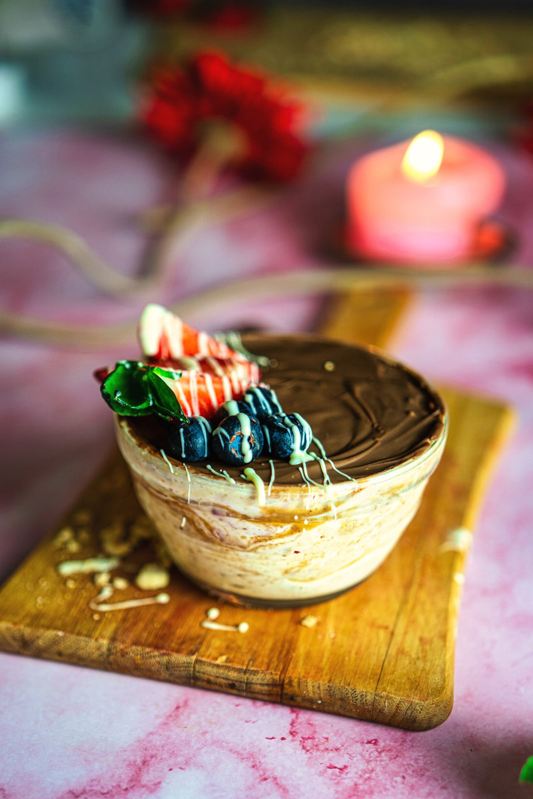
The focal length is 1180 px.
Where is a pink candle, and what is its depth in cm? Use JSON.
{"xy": [421, 200], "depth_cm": 56.8}
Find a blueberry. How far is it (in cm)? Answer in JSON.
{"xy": [237, 439], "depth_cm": 32.1}
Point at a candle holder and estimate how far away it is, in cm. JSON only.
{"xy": [480, 248], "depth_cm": 58.9}
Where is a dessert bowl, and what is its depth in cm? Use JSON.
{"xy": [303, 497], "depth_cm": 31.6}
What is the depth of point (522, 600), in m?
0.370
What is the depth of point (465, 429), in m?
0.446
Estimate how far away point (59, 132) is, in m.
0.808
